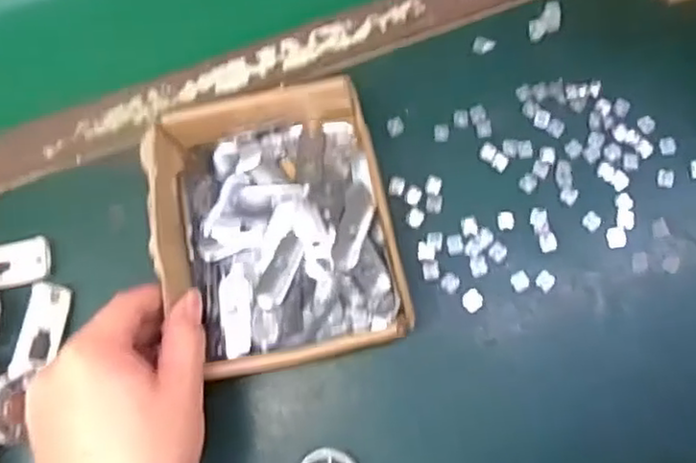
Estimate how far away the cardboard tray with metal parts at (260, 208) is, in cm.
44.1
